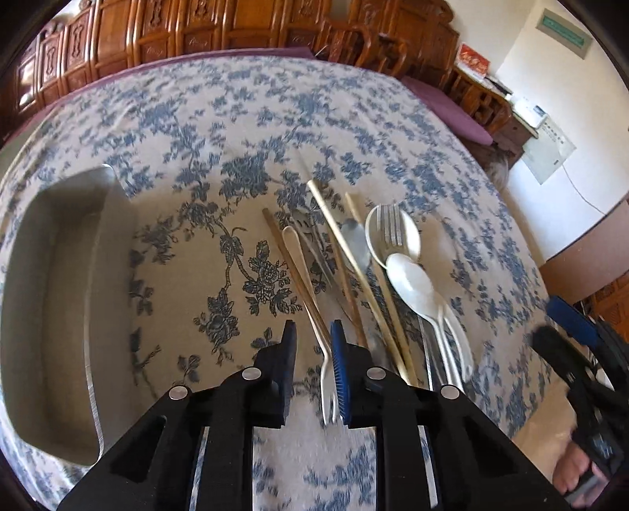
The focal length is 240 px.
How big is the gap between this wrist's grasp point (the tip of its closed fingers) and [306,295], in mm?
47

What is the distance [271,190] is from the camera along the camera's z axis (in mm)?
213

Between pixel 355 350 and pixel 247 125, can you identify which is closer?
pixel 355 350

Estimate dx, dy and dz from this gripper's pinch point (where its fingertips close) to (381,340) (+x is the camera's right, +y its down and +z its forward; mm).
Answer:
(51, 21, 42)

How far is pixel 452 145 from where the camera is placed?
0.372 metres

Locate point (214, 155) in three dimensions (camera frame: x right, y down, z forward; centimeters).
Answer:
(-10.5, -11.8, 21.9)

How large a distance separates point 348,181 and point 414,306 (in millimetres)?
145

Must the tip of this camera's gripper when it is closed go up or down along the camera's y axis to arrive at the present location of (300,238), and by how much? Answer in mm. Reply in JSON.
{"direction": "up", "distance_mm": 58}

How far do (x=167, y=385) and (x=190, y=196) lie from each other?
158mm

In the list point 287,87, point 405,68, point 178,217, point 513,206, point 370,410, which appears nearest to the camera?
point 370,410

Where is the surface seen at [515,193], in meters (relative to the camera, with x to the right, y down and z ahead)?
(1.451, -0.534, 1.225)

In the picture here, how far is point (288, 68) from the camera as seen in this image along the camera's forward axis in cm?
38.2

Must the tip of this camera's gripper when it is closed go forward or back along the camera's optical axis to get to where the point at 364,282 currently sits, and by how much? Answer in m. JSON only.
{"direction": "forward", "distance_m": 0.046}

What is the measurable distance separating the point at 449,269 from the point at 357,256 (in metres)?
0.104

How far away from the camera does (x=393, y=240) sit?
19.8 cm

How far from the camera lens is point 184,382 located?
129 mm

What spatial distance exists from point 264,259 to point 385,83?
1.932ft

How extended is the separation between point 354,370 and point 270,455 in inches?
3.96

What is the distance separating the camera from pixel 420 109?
1.398 ft

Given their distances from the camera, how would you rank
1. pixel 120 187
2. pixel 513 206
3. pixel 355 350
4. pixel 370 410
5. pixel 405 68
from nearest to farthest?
pixel 370 410 → pixel 355 350 → pixel 120 187 → pixel 405 68 → pixel 513 206

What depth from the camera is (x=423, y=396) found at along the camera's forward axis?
0.069m

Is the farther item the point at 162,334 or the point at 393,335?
the point at 393,335

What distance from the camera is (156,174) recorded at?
19.5 centimetres

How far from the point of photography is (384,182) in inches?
10.06

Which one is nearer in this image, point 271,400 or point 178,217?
point 271,400

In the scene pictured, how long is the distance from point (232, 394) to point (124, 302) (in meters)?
0.127

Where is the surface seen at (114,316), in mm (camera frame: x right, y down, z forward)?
(-128, 31, 114)
